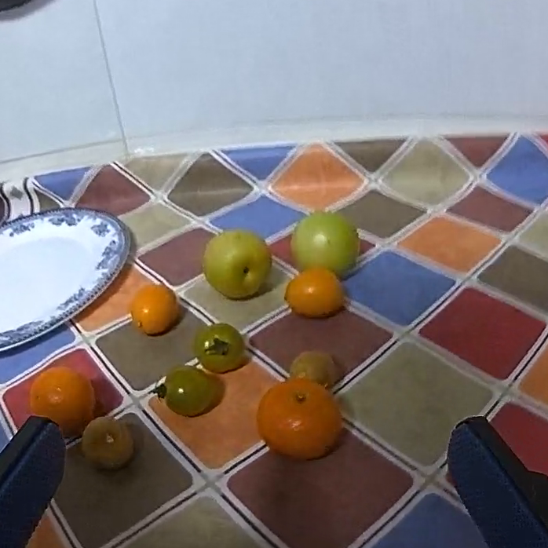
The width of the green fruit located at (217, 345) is 30 mm.
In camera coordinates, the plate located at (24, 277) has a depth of 406 mm.
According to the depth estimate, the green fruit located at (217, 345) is 280 mm from the camera.
